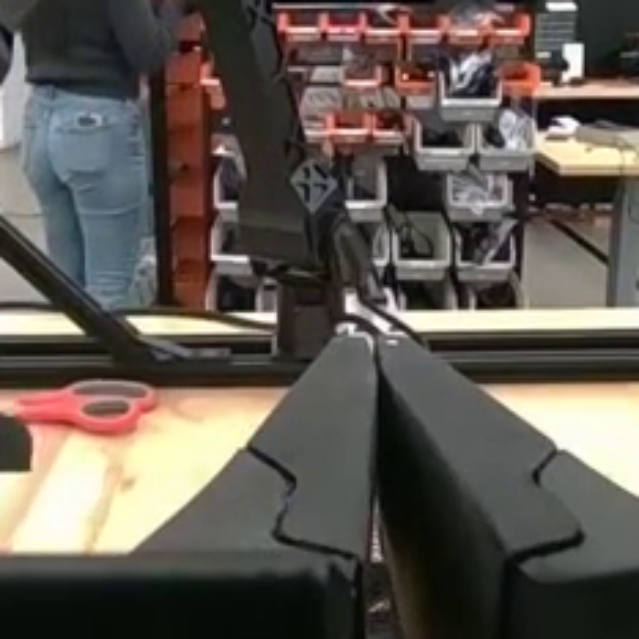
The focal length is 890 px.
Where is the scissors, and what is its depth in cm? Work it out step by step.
Pixel: (102, 407)
Edge pixels: (15, 408), (152, 408)
Size in pixels = 152 - 15 = 137 px
True size ≈ 10.3 cm
Depth = focal length · true size / size in pixels = 890 · 10.3 / 137 = 66.9 cm
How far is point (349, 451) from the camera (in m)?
0.073
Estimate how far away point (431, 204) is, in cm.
228.3
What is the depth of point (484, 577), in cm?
6.1
